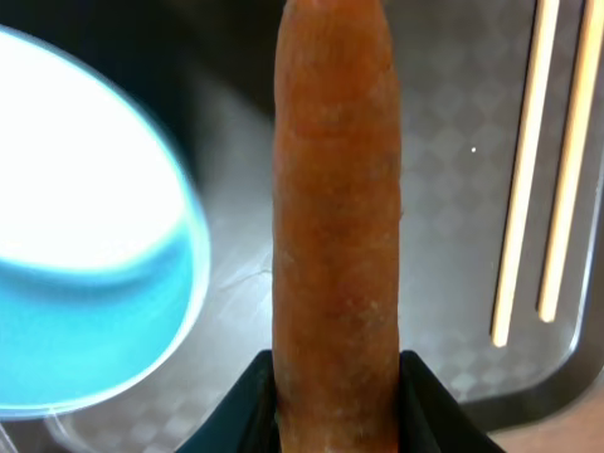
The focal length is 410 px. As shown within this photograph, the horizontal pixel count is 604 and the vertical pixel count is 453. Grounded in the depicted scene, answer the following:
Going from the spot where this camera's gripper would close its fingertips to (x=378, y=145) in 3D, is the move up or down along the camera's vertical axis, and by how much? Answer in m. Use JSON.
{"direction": "up", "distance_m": 0.049}

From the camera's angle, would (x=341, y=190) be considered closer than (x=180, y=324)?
Yes

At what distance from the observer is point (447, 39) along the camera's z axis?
150mm

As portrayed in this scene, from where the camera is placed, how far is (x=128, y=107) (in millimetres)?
153

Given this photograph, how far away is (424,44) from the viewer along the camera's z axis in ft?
0.493

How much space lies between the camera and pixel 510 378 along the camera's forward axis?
0.216m

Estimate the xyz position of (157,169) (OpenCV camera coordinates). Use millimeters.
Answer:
(-55, -22, 162)

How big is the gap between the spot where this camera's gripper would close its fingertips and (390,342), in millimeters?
23

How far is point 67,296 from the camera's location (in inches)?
6.79

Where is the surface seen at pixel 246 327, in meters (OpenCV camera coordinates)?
(-0.025, 0.047, 0.193)

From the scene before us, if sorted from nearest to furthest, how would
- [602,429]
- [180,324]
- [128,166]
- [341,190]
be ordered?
[341,190]
[180,324]
[128,166]
[602,429]

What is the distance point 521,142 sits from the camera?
6.47 inches

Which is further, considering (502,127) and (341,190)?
(502,127)

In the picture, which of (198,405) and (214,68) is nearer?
(214,68)

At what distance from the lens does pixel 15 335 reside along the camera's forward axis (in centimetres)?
15.9

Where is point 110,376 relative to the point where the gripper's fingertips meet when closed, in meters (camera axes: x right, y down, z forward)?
(-0.074, 0.018, 0.052)

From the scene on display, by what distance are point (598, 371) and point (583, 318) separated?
0.095 feet

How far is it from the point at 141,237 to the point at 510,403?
0.689 feet

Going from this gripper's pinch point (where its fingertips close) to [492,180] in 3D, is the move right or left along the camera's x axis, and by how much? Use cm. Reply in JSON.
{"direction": "right", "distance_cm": 7.5}

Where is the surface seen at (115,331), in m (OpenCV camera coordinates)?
(-0.071, 0.040, 0.162)

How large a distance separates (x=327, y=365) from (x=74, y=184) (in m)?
0.132

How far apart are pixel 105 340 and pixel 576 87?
0.689ft

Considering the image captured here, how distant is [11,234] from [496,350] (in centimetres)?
22.8

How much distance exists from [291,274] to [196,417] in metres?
0.170

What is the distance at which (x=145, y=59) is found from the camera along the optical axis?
5.87 inches

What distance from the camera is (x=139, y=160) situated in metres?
0.160

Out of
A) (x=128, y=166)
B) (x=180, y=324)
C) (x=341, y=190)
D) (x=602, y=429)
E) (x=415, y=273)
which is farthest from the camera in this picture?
(x=602, y=429)
